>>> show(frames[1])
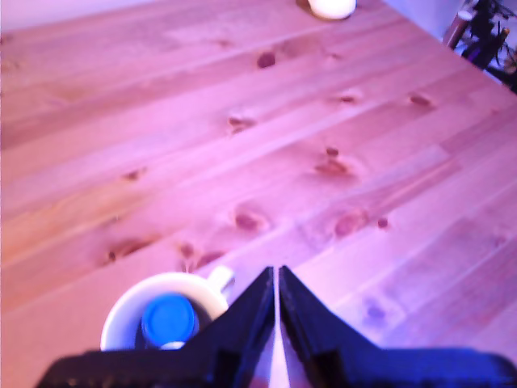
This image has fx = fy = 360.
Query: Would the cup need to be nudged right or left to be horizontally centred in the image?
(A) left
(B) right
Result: B
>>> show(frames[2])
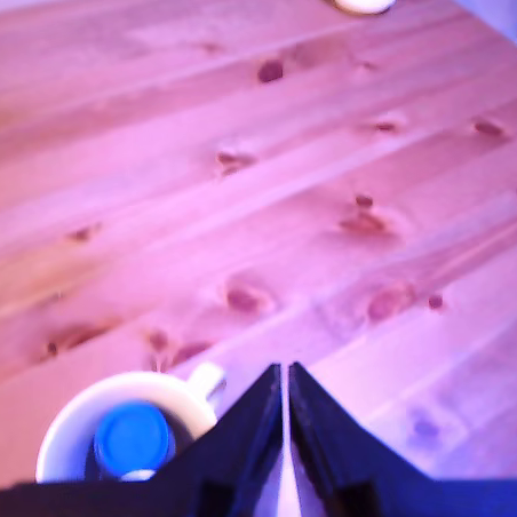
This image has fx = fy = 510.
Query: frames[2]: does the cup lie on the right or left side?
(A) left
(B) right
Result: A
